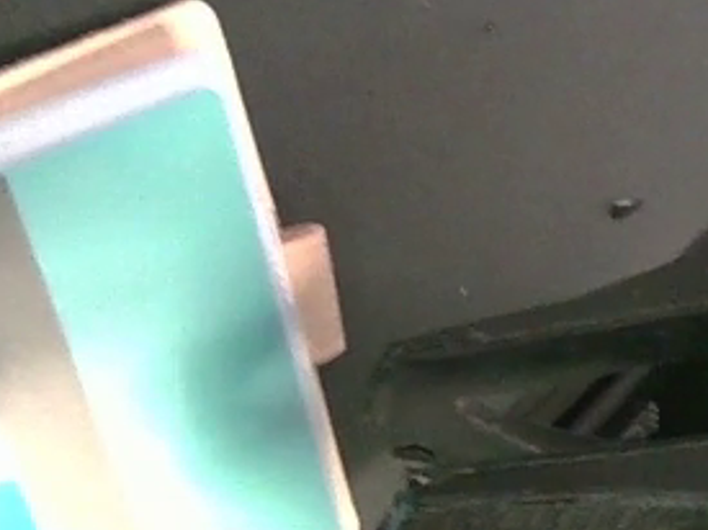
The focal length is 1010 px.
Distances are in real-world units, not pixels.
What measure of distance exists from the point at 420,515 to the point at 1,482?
5.3 centimetres

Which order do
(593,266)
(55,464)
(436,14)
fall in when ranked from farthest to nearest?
1. (593,266)
2. (436,14)
3. (55,464)

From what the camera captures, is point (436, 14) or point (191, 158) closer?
point (191, 158)

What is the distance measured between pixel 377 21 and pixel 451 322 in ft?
0.23

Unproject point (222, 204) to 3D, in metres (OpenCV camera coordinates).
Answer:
(-0.019, -0.009, 0.149)

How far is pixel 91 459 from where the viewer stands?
0.442 feet

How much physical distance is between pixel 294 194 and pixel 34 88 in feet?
0.20

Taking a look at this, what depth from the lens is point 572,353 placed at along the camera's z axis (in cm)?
15.3

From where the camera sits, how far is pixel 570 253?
11.02 inches

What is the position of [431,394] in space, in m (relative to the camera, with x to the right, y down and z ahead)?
(0.012, 0.020, 0.154)

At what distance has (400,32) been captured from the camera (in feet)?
0.67

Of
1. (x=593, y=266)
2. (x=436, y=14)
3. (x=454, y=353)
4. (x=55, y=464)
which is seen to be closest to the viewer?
(x=55, y=464)

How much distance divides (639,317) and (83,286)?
3.19 inches

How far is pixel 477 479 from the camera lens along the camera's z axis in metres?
0.13

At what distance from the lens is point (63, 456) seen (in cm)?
13.1

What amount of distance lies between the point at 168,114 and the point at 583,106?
16.6cm

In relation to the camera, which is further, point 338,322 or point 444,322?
point 444,322

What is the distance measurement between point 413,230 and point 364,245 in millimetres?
18

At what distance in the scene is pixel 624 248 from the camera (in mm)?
313

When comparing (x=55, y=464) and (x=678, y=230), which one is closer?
(x=55, y=464)

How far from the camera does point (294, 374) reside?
0.546ft

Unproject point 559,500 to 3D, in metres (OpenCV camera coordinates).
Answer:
(0.026, 0.030, 0.126)

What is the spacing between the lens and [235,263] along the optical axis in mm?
152
